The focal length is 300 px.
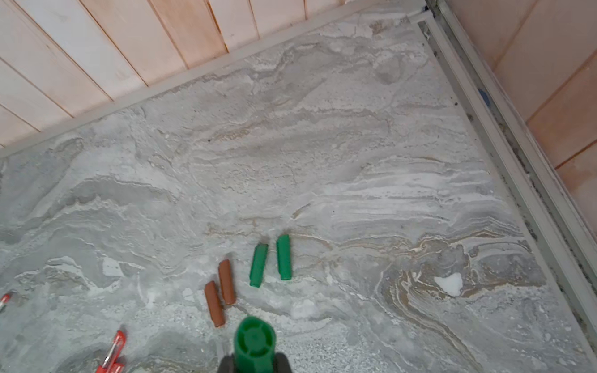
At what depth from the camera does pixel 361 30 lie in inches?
15.48

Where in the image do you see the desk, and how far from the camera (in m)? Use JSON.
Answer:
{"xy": [376, 160], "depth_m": 0.332}

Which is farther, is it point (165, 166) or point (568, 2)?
point (165, 166)

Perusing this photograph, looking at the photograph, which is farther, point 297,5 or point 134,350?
point 297,5

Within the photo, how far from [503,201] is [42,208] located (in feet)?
1.79

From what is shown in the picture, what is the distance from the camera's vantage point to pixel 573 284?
0.927 ft

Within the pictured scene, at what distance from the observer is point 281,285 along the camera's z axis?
0.30 m

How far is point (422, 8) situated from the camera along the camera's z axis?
39.7cm

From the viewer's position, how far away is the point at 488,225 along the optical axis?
0.972ft

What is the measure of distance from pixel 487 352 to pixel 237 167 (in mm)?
282

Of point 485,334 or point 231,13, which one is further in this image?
point 231,13

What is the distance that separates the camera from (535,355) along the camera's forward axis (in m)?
0.26

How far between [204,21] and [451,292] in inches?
15.99

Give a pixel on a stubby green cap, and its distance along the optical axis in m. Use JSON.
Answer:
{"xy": [253, 345], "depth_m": 0.081}

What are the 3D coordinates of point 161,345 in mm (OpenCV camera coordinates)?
(-145, 157, 291)

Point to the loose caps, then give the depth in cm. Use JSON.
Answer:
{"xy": [257, 266], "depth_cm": 29.8}

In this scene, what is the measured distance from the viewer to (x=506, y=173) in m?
0.32

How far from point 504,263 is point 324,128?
203mm

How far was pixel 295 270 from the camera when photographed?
0.992 feet

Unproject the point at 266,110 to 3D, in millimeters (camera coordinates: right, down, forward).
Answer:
(-43, -87, 373)
